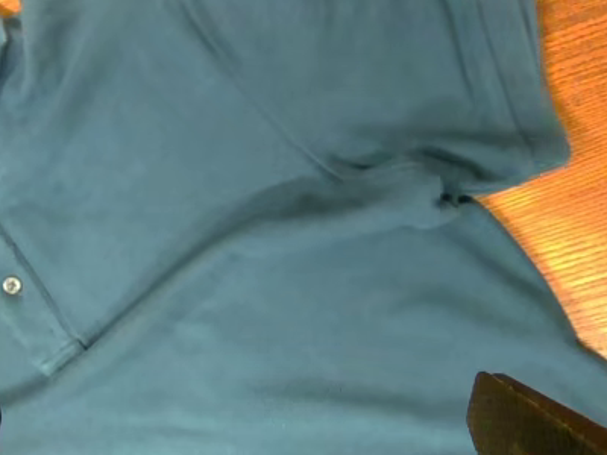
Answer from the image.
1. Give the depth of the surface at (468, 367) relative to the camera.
Maybe 0.291 m.
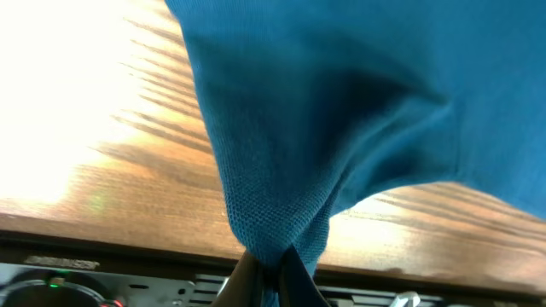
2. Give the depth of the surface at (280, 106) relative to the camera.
Maybe 0.160 m.
